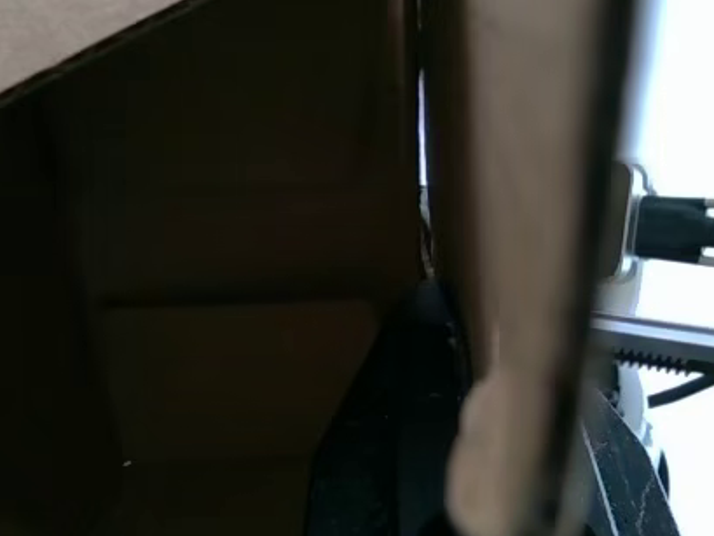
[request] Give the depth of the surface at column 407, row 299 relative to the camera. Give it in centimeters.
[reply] 8.6 centimetres
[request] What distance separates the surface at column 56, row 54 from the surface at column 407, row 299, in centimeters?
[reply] 4.8 centimetres
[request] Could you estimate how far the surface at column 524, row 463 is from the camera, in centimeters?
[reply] 6.3 centimetres
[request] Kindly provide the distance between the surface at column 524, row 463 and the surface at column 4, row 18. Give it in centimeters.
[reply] 5.8 centimetres
